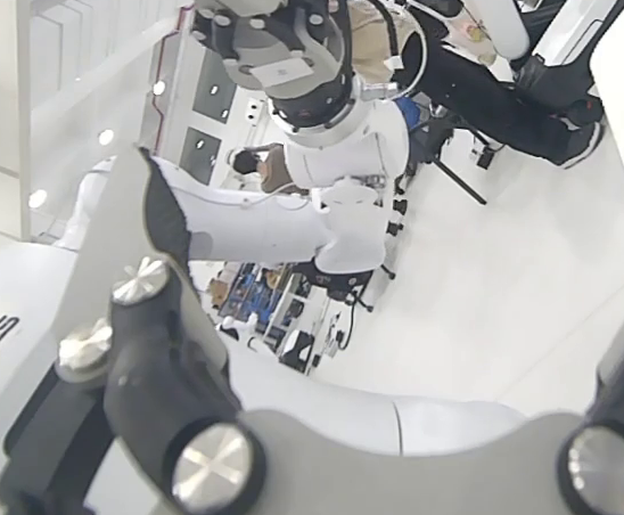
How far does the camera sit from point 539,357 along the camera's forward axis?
1807 millimetres

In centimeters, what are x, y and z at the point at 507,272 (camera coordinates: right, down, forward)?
(90.1, 6.7, 227.0)

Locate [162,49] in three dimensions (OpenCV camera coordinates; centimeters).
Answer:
(-156.0, -226.2, 560.2)

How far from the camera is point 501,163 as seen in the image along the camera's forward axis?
2.71 metres

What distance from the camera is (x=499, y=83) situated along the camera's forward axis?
1.80 m

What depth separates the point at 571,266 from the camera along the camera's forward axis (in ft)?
5.68

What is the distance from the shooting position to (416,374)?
3205 mm

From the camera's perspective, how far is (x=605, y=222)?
1567 millimetres

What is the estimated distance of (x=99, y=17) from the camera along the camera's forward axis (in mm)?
4698

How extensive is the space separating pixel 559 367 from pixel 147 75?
18.316 ft

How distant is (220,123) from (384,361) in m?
3.23

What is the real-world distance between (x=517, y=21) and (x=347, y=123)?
1650 mm

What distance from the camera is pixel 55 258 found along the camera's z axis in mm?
510

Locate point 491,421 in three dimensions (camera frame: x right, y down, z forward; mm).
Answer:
(175, 148, 507)

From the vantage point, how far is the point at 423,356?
3151 millimetres
